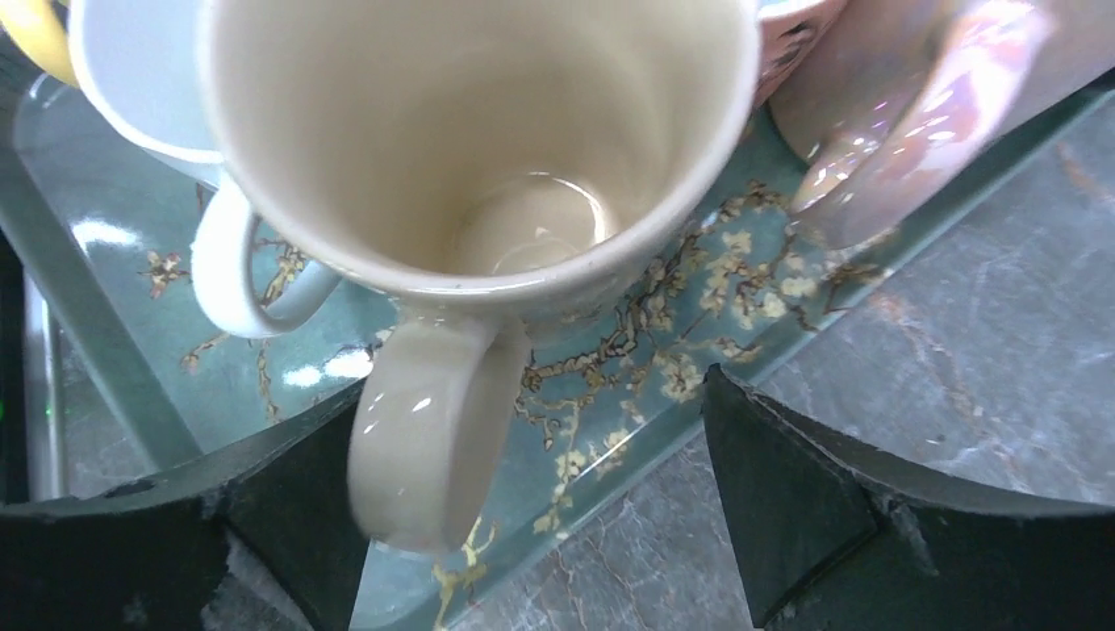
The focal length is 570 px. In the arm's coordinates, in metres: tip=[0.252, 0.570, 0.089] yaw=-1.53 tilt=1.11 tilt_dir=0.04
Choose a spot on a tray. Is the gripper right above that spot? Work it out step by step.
Tray: pixel (740, 292)
Going straight down, the gripper lands at: (550, 400)
Offset right in the image ~ 0.075 m
Offset up in the image ~ 0.042 m
Image right, in the arm's axes = (cos(yaw), sin(yaw)) = (cos(-1.53), sin(-1.53)) = (0.041, -0.999)
Image up, in the arm's axes = (-sin(yaw), cos(yaw)) = (0.999, 0.041)
Move = offset right * image right + offset up * image up = 0.075 * (0.041, -0.999) + 0.042 * (0.999, 0.041) = (0.045, -0.073) m
Target = tip + move = (0.252, 0.570) + (0.045, -0.073) = (0.297, 0.497) m
Length of the move = sqrt(0.045**2 + (-0.073)**2) = 0.086 m
Lined up (within 0.02 m)? 0.086 >= 0.02, so no
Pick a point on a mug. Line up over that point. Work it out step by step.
Mug: pixel (931, 72)
Going straight down, the gripper lands at: (550, 400)
Offset right in the image ~ 0.089 m
Offset up in the image ~ 0.067 m
Image right, in the arm's axes = (cos(yaw), sin(yaw)) = (cos(-1.53), sin(-1.53)) = (0.041, -0.999)
Image up, in the arm's axes = (-sin(yaw), cos(yaw)) = (0.999, 0.041)
Move = offset right * image right + offset up * image up = 0.089 * (0.041, -0.999) + 0.067 * (0.999, 0.041) = (0.071, -0.086) m
Target = tip + move = (0.252, 0.570) + (0.071, -0.086) = (0.323, 0.484) m
Length of the move = sqrt(0.071**2 + (-0.086)**2) = 0.112 m
Lined up to begin with (within 0.02 m)? 0.112 >= 0.02, so no
